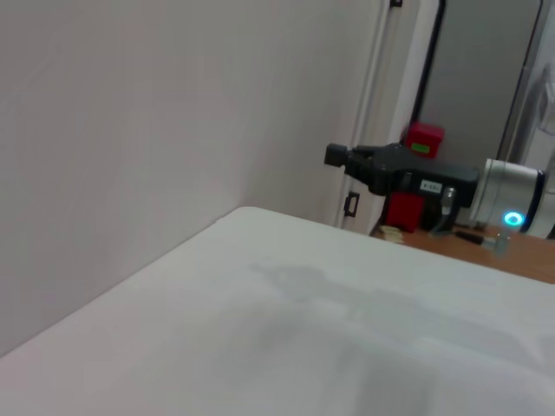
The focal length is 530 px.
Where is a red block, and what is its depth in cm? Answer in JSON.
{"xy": [424, 139], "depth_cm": 279.8}
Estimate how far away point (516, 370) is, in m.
0.500
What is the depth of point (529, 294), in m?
0.668
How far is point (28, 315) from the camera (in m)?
0.428
